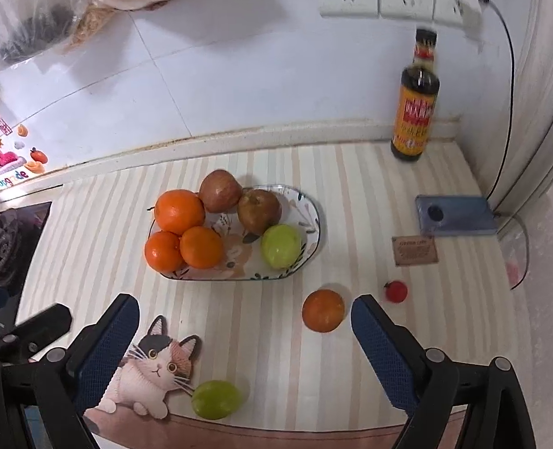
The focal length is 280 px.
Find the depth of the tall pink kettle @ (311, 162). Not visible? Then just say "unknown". unknown
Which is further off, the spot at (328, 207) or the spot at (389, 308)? The spot at (328, 207), I'd say.
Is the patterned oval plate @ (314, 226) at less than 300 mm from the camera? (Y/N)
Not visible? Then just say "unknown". N
